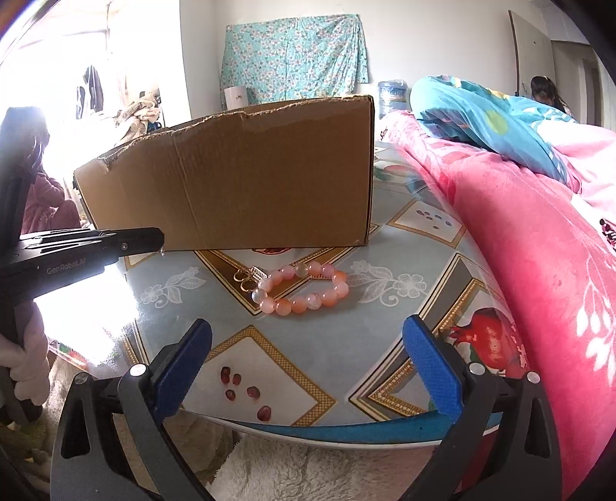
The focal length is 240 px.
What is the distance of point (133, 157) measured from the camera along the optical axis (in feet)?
0.473

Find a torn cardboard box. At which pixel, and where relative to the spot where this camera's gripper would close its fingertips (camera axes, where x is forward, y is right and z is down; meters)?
(270, 185), offset (0.031, -0.026, -0.085)

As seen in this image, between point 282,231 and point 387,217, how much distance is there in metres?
0.102

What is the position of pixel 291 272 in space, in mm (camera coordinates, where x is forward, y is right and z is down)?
(164, -10, 12)

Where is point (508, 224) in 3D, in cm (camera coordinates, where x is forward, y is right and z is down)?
(16.8, 19.9, -3.0)

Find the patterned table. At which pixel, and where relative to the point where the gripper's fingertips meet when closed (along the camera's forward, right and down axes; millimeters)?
(347, 347), offset (-10, 21, 13)

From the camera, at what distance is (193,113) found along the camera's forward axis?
1.478 m

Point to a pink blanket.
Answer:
(520, 251)

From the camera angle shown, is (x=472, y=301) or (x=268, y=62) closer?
(x=472, y=301)

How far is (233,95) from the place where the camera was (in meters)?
1.638

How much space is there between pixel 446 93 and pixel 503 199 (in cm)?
29.6

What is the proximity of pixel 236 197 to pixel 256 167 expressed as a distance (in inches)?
1.14

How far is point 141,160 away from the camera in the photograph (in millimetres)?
147

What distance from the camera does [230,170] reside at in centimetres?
15.4

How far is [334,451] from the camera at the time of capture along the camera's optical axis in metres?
0.078

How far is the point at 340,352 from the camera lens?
0.117 metres

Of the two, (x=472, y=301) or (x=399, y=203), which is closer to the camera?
(x=472, y=301)

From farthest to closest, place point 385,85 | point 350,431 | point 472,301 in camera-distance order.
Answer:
point 385,85 > point 472,301 > point 350,431

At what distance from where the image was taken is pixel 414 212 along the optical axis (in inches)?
8.44

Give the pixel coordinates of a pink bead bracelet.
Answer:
[304,303]

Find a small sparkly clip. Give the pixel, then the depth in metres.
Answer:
(259, 273), 0.173 metres

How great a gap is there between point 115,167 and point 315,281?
0.199 metres
